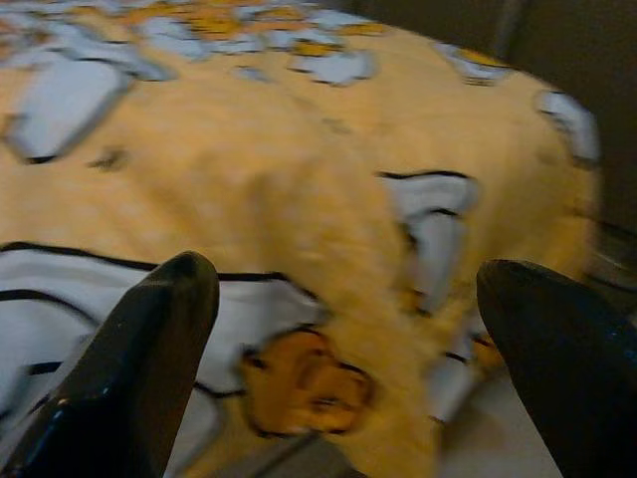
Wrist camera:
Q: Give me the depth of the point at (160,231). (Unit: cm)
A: Around 27.6 centimeters.
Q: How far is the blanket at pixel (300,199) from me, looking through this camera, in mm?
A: 291 millimeters, roughly.
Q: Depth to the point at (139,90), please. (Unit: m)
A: The camera is 0.330 meters from the point at (139,90).
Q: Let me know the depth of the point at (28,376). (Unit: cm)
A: 22.6 centimeters.
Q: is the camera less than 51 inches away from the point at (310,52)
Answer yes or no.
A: yes
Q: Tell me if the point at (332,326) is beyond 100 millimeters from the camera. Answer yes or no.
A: yes
